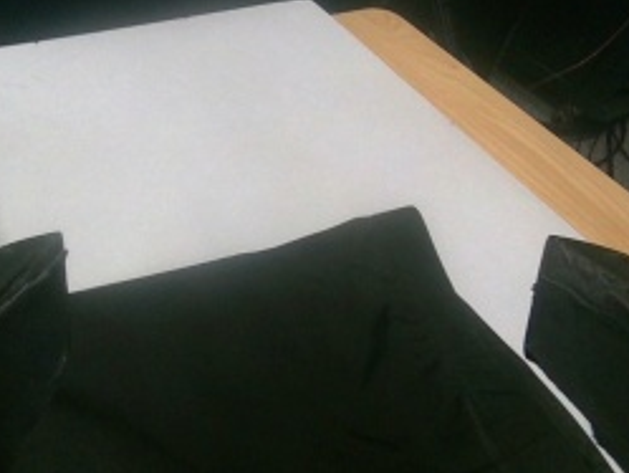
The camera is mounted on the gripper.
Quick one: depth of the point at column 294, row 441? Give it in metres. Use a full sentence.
The estimated depth of the point at column 294, row 441 from the camera is 0.227 metres.
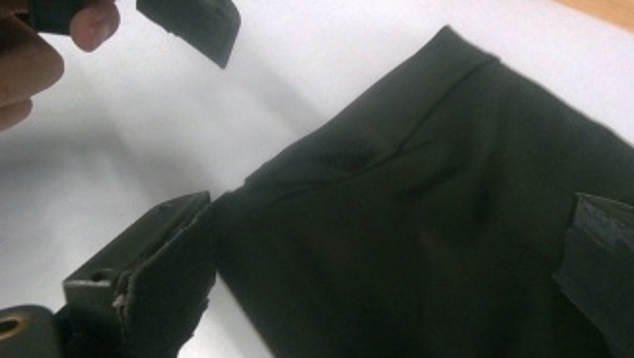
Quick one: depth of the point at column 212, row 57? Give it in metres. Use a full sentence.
The estimated depth of the point at column 212, row 57 from the camera is 0.169 metres.
